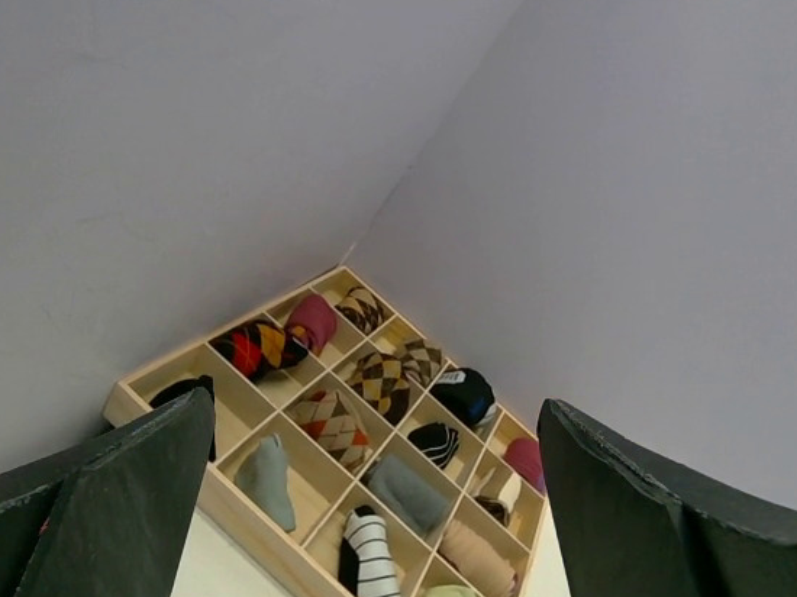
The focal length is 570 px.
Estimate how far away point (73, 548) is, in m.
0.09
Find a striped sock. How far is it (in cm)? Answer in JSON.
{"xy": [365, 562], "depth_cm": 53.4}
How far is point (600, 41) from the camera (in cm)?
64.7
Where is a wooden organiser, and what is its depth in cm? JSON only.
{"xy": [302, 558], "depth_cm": 49.4}
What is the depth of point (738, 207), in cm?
64.9
